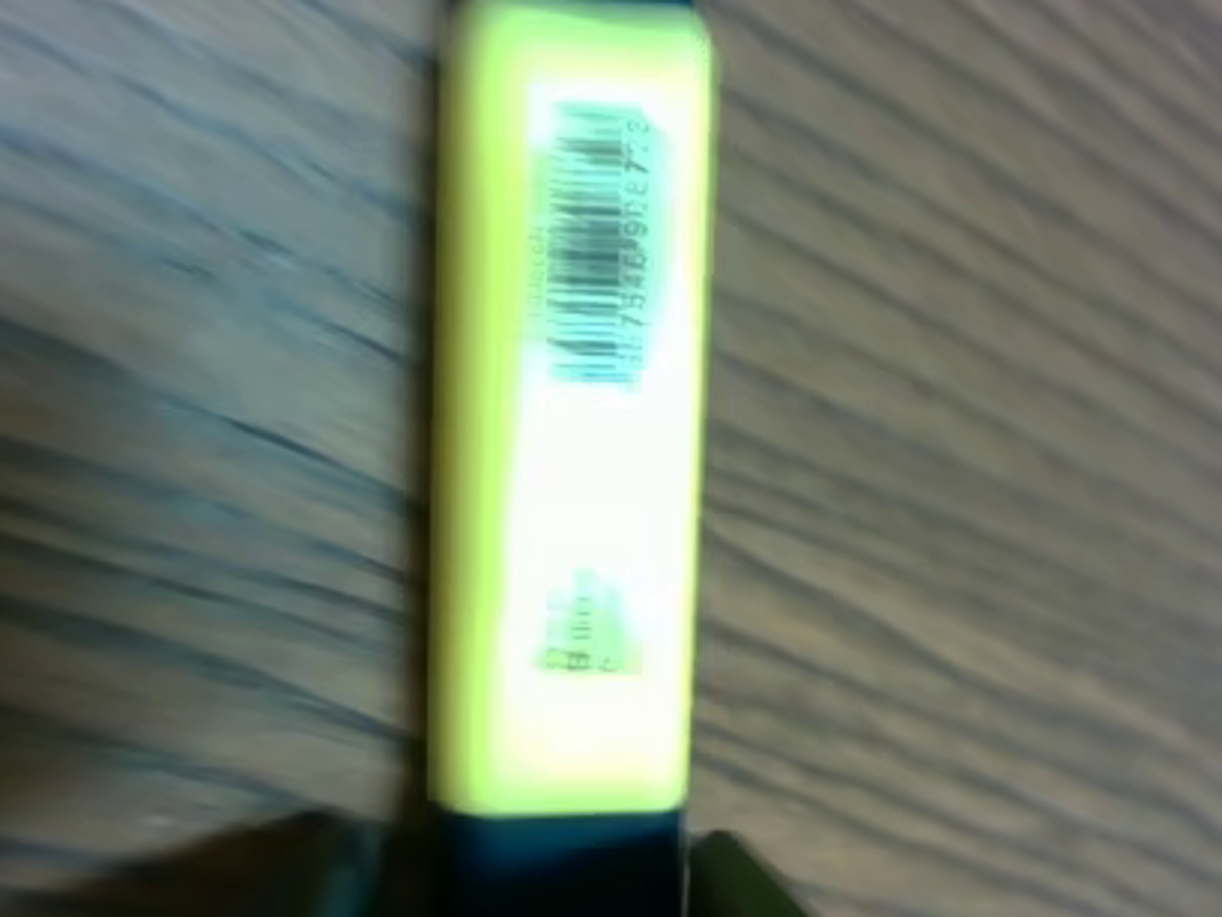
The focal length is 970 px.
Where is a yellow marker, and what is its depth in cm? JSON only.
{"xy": [578, 117], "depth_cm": 8.8}
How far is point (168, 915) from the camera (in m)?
0.090
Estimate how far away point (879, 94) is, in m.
0.128
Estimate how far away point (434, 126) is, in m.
0.098
